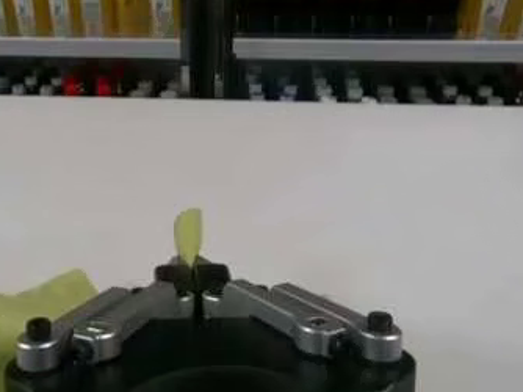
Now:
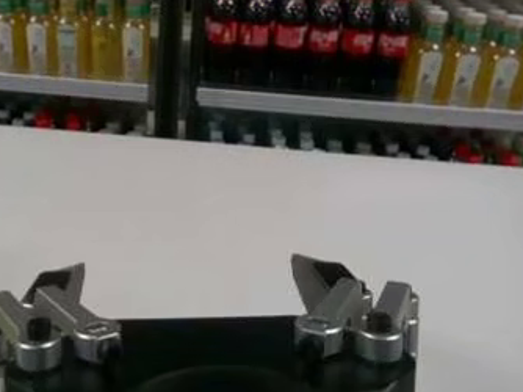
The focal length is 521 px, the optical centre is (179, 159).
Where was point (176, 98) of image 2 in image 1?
[211, 51]
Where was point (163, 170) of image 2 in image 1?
[205, 136]
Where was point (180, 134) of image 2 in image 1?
[217, 90]
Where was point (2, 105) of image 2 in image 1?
[29, 72]
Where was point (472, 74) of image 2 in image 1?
out of view
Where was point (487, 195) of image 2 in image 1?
out of view
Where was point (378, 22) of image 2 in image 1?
out of view
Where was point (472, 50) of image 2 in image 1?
out of view
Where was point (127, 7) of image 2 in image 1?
out of view
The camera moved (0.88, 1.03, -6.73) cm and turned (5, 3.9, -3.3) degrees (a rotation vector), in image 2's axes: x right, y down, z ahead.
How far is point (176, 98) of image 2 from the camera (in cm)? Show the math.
In image 1: (211, 51)
Lens distortion: small
Corrected for the turn = (211, 51) rotated by (-5, -3.9, 3.3) degrees = (180, 99)
Parallax in x = 180 - 176 = 4 px, too small to triangulate
Estimated depth ≈ 104.9 cm
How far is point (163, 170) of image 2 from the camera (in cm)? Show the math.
In image 1: (205, 136)
Lens distortion: small
Corrected for the turn = (205, 136) rotated by (-5, -3.9, 3.3) degrees = (169, 182)
Parallax in y = 182 - 170 = 12 px
Pixels from centre = 182 - 159 = 23 px
Depth = (focal length · move down - pixels from centre · move ahead) / parallax = (521 · 1.03 - 23 · (-6.73)) / 12 = (536.63 - (-154.79)) / 12 = 691.42 / 12 = 57.6 cm
